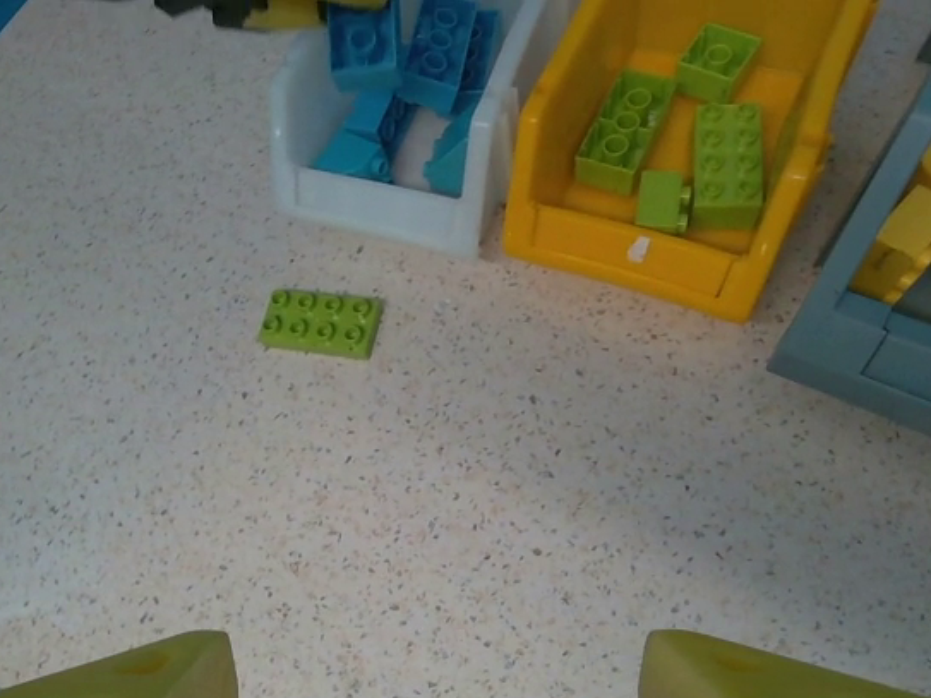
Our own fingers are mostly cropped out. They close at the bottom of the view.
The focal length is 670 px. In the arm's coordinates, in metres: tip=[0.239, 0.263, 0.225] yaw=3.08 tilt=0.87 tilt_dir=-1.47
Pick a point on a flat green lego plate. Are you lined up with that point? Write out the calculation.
Flat green lego plate: pixel (323, 321)
Spot straight below the gripper: (531, 685)
Gap right in the image ~ -0.098 m
Gap up in the image ~ 0.182 m
Image right, in the arm's axes = (cos(yaw), sin(yaw)) = (cos(3.08), sin(3.08)) = (-0.998, 0.062)
Image up, in the arm's axes = (-sin(yaw), cos(yaw)) = (-0.062, -0.998)
Move = gap right * image right + gap up * image up = -0.098 * (-0.998, 0.062) + 0.182 * (-0.062, -0.998) = (0.087, -0.188) m
Target = tip + move = (0.239, 0.263) + (0.087, -0.188) = (0.326, 0.075) m
Distance to move = sqrt(0.087**2 + (-0.188)**2) = 0.207 m
Lined up (within 0.02 m)? 0.207 >= 0.02, so no
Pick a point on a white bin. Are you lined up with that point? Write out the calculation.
White bin: pixel (390, 203)
Spot straight below the gripper: (531, 685)
Gap right in the image ~ -0.053 m
Gap up in the image ~ 0.227 m
Image right, in the arm's axes = (cos(yaw), sin(yaw)) = (cos(3.08), sin(3.08)) = (-0.998, 0.062)
Image up, in the arm's axes = (-sin(yaw), cos(yaw)) = (-0.062, -0.998)
Move = gap right * image right + gap up * image up = -0.053 * (-0.998, 0.062) + 0.227 * (-0.062, -0.998) = (0.039, -0.230) m
Target = tip + move = (0.239, 0.263) + (0.039, -0.230) = (0.278, 0.033) m
Distance to move = sqrt(0.039**2 + (-0.230)**2) = 0.233 m
Lined up (within 0.02 m)? 0.233 >= 0.02, so no
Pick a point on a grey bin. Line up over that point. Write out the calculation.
Grey bin: pixel (861, 366)
Spot straight below the gripper: (531, 685)
Gap right in the image ~ 0.136 m
Gap up in the image ~ 0.112 m
Image right, in the arm's axes = (cos(yaw), sin(yaw)) = (cos(3.08), sin(3.08)) = (-0.998, 0.062)
Image up, in the arm's axes = (-sin(yaw), cos(yaw)) = (-0.062, -0.998)
Move = gap right * image right + gap up * image up = 0.136 * (-0.998, 0.062) + 0.112 * (-0.062, -0.998) = (-0.143, -0.103) m
Target = tip + move = (0.239, 0.263) + (-0.143, -0.103) = (0.096, 0.160) m
Distance to move = sqrt((-0.143)**2 + (-0.103)**2) = 0.176 m
Lined up already (within 0.02 m)? 0.176 >= 0.02, so no
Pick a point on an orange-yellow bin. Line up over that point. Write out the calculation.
Orange-yellow bin: pixel (647, 263)
Spot straight below the gripper: (531, 685)
Gap right in the image ~ 0.066 m
Gap up in the image ~ 0.177 m
Image right, in the arm's axes = (cos(yaw), sin(yaw)) = (cos(3.08), sin(3.08)) = (-0.998, 0.062)
Image up, in the arm's axes = (-sin(yaw), cos(yaw)) = (-0.062, -0.998)
Move = gap right * image right + gap up * image up = 0.066 * (-0.998, 0.062) + 0.177 * (-0.062, -0.998) = (-0.077, -0.173) m
Target = tip + move = (0.239, 0.263) + (-0.077, -0.173) = (0.162, 0.090) m
Distance to move = sqrt((-0.077)**2 + (-0.173)**2) = 0.189 m
Lined up already (within 0.02 m)? 0.189 >= 0.02, so no
